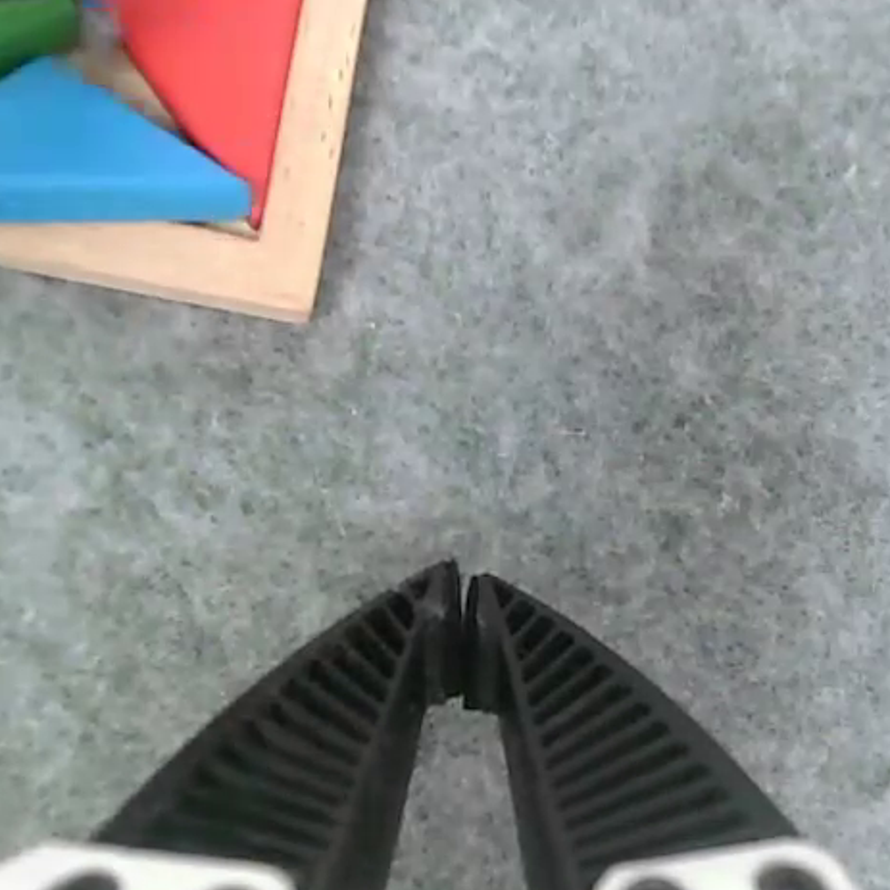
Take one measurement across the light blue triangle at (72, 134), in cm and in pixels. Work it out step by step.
Real size ≈ 2.2 cm
Endpoints: (72, 67), (74, 219)
Size in the image = √((74 - 72)² + (219 - 67)²) = 152 px
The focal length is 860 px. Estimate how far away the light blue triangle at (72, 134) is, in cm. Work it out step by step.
Depth = focal length × real size / size in the image = 860 × 2.2 / 152 = 12.4 cm
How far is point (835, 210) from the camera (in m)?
0.165
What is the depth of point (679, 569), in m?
0.151
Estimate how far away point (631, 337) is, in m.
0.152
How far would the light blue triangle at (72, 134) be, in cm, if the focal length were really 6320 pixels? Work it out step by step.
Depth = focal length × real size / size in the image = 6320 × 2.2 / 152 = 91.5 cm
